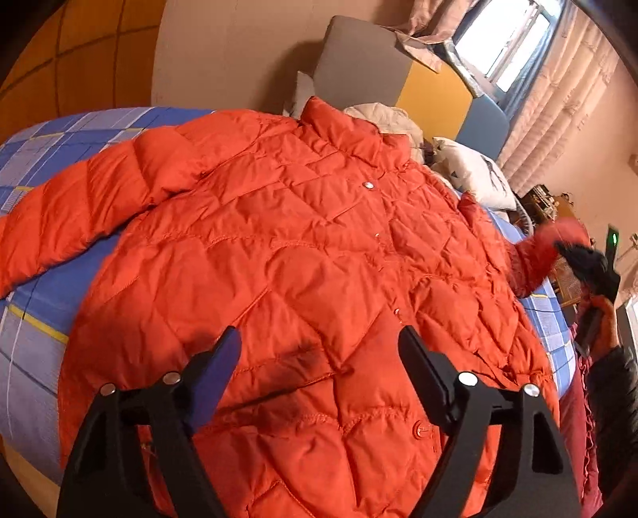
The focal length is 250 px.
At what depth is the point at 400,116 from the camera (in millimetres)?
812

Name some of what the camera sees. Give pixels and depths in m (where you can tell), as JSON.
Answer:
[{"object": "headboard", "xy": [359, 64], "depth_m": 0.755}, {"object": "blue plaid cover", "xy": [44, 159]}, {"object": "beige garment", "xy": [383, 116], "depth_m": 0.778}, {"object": "orange quilted puffer jacket", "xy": [303, 255], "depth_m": 0.205}]

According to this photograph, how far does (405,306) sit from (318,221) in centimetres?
11.7

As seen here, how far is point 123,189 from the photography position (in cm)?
17.6

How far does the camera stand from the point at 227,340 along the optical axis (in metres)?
0.095

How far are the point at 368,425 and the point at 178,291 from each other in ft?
0.532

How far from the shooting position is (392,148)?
39.4 centimetres

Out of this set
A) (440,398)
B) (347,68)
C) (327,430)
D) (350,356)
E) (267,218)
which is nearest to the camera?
(440,398)

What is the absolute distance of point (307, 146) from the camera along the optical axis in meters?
0.330

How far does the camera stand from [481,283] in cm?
28.8

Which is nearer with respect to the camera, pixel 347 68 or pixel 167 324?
pixel 167 324

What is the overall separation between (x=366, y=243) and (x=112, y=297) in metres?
0.233

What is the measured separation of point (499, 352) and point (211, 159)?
41.1cm

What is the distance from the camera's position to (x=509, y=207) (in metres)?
0.937

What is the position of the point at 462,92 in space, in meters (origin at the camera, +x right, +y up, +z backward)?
(0.715, 0.872, -0.830)

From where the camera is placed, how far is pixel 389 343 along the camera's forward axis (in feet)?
0.605

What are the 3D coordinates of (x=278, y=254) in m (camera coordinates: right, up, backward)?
(-0.032, 0.011, -0.199)

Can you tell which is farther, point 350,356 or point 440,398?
point 350,356
